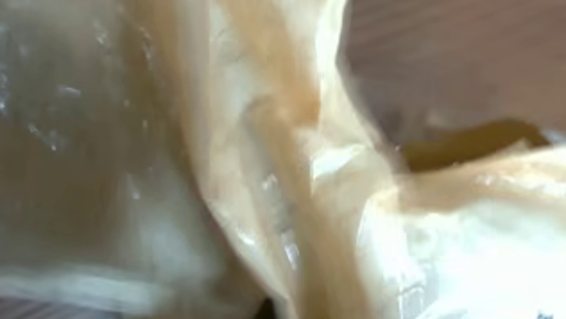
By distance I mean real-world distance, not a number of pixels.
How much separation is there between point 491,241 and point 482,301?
1.5 cm

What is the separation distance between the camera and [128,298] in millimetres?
139

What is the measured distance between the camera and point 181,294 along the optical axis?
5.39 inches

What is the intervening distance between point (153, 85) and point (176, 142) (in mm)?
13

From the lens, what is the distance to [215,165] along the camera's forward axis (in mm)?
125

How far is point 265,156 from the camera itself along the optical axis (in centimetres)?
12.4

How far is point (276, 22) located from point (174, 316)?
0.071m

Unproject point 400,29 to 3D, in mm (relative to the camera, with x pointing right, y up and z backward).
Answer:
(32, 35, -154)

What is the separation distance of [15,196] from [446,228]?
0.093 metres

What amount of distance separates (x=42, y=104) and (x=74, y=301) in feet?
0.153

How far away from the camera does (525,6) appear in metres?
0.167

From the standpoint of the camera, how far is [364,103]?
0.156 metres

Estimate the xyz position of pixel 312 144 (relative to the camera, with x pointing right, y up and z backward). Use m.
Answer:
(0.007, 0.003, -0.125)

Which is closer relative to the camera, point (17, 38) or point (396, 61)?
point (17, 38)

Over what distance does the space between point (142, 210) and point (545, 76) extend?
12.8cm

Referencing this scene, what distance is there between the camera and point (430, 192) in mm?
131

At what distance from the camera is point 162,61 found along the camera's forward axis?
122 mm

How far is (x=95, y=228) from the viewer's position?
13.2cm

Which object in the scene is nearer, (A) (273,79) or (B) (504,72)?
(A) (273,79)

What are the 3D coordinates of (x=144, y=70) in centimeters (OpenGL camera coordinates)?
(-2.9, 1.9, -12.4)

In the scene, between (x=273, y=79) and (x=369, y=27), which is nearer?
(x=273, y=79)
